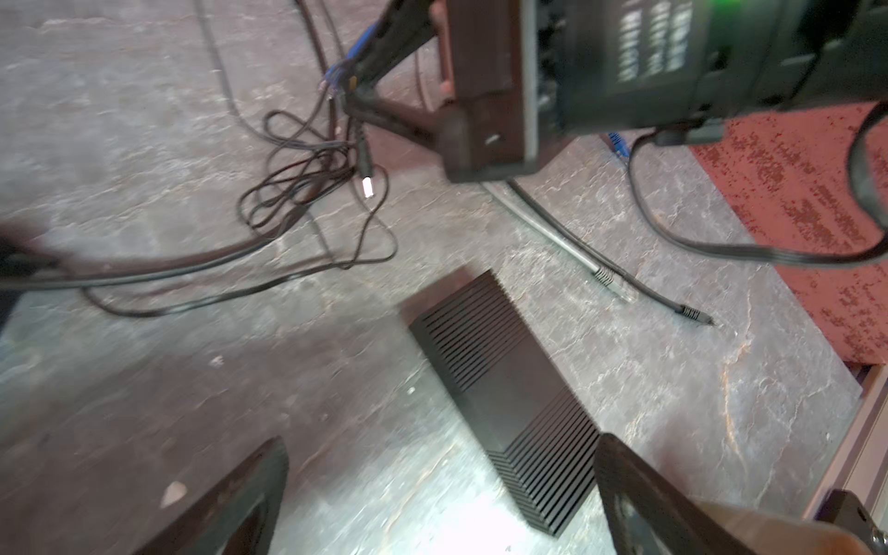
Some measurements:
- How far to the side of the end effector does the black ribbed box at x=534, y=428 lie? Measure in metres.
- Right: 0.060m.
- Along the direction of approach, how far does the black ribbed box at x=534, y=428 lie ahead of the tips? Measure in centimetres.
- 7.1cm.
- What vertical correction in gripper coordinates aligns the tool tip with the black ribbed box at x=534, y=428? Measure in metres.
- Down: 0.078m.
